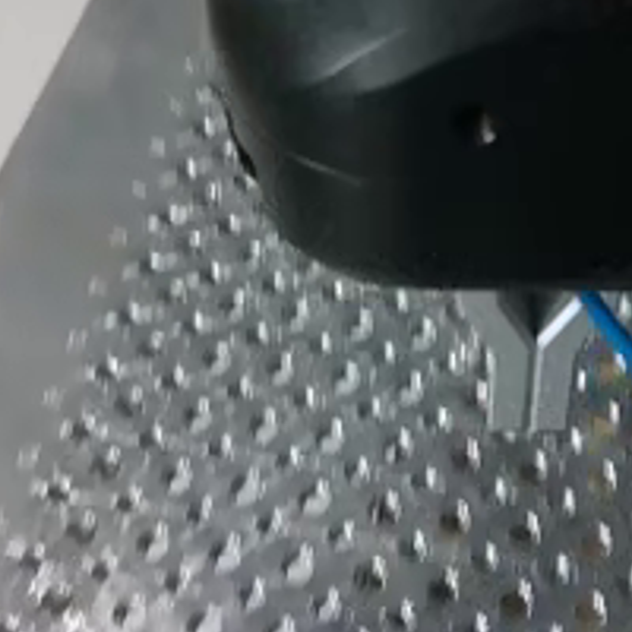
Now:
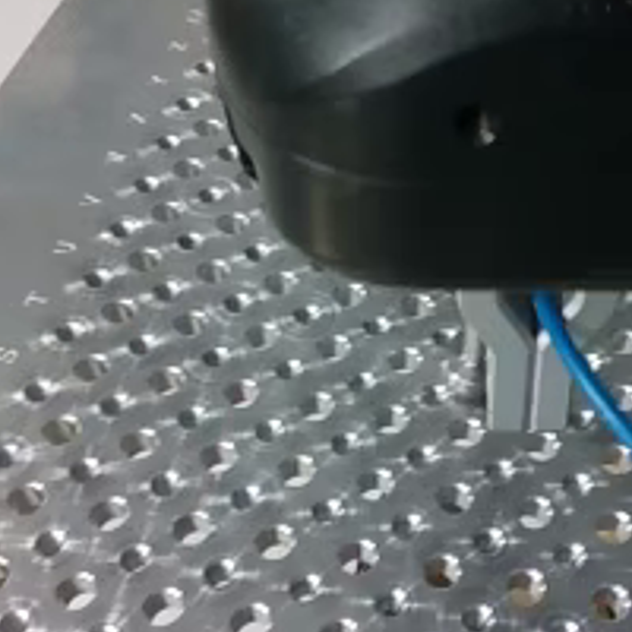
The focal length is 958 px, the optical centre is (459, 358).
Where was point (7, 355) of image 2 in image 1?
[79, 337]
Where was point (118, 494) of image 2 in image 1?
[182, 460]
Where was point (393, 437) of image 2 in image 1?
[411, 404]
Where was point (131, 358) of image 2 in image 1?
[184, 338]
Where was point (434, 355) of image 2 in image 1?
[445, 329]
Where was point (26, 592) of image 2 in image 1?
[113, 543]
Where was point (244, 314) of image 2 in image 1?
[280, 296]
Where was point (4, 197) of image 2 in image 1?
[62, 189]
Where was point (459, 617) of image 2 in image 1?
[469, 559]
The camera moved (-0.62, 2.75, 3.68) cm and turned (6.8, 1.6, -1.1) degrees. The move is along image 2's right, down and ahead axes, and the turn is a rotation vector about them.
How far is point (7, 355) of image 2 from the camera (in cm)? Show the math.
In image 1: (79, 337)
Lens distortion: small
Corrected for the turn = (79, 337) rotated by (-6.8, -1.6, 1.1) degrees = (45, 444)
Parallax in y = 444 - 355 = 89 px
Pixels from centre = 444 - 358 = 86 px
Depth = (focal length × move down - pixels from centre × move ahead) / parallax = (958 × 2.75 - 86 × 3.68) / 89 = (2634.5 - 316.48) / 89 = 2318.02 / 89 = 26.0 cm
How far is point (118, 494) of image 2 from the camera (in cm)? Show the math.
In image 1: (182, 460)
Lens distortion: small
Corrected for the turn = (182, 460) rotated by (-6.8, -1.6, 1.1) degrees = (144, 573)
Parallax in y = 573 - 494 = 79 px
Pixels from centre = 573 - 358 = 215 px
Depth = (focal length × move down - pixels from centre × move ahead) / parallax = (958 × 2.75 - 215 × 3.68) / 79 = (2634.5 - 791.2) / 79 = 1843.3 / 79 = 23.3 cm
